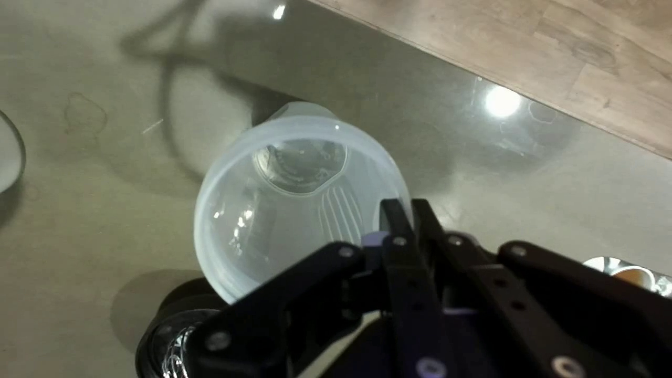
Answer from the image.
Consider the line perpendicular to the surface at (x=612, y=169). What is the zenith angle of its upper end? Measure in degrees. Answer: 0 degrees
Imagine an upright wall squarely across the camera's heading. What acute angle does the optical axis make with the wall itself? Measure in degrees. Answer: 20 degrees
